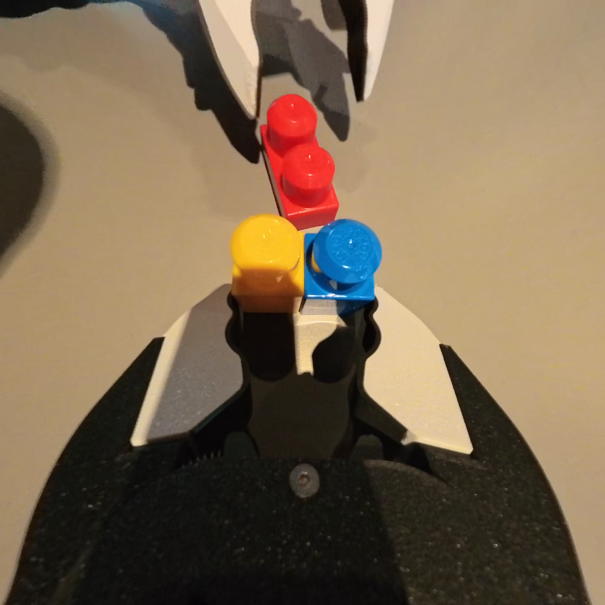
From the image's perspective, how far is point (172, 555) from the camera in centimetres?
4.0

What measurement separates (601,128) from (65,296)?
1.275ft

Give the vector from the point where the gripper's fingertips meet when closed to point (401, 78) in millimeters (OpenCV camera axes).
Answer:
(77, -161, 51)

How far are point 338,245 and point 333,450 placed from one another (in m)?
0.104

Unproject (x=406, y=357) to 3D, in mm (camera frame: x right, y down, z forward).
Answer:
(33, 18, 81)

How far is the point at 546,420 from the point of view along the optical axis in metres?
0.142

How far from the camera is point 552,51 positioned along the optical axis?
8.39 inches

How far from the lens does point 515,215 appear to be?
0.173 m

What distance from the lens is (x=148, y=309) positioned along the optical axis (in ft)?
0.461

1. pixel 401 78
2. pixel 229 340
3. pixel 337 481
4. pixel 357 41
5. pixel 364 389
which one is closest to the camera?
pixel 337 481

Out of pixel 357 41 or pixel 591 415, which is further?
pixel 591 415

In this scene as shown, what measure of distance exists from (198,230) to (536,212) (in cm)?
22.5

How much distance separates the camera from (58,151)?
15.8cm

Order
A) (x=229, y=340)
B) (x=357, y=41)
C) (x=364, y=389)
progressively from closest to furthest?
(x=364, y=389) → (x=229, y=340) → (x=357, y=41)

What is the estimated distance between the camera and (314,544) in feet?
0.134

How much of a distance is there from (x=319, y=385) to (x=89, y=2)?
319 mm

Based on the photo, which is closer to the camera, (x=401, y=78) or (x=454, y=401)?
(x=454, y=401)

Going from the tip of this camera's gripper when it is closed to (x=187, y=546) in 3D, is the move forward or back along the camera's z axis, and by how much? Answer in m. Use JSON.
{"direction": "back", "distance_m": 0.102}

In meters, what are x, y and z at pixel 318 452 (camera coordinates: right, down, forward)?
(0.008, 0.077, 0.130)

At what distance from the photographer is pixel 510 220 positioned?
0.172 meters

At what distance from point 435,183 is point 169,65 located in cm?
20.5

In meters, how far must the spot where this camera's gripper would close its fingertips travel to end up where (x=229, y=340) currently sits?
0.062

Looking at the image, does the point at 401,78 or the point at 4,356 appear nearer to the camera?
the point at 4,356

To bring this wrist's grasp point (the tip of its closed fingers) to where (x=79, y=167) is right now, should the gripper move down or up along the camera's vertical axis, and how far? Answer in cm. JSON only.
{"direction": "up", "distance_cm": 7.3}

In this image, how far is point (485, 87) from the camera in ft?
0.651

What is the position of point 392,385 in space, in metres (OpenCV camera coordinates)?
(0.026, 0.023, 0.072)

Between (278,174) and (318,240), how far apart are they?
0.069 meters
